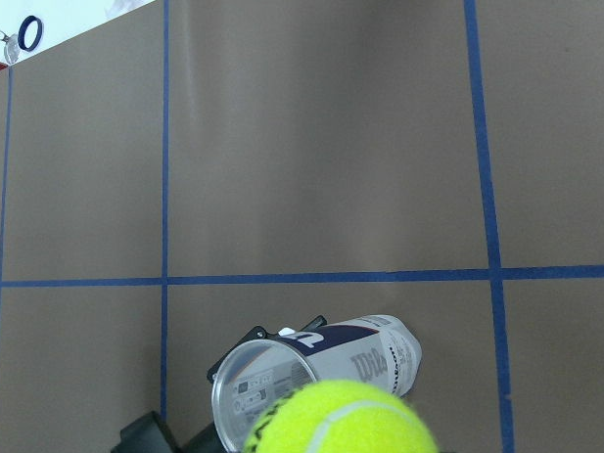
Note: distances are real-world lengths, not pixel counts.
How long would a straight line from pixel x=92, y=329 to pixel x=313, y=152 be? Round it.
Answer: around 42 centimeters
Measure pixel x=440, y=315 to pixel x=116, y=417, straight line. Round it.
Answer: around 46 centimeters
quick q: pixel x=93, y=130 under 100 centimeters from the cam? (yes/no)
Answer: yes
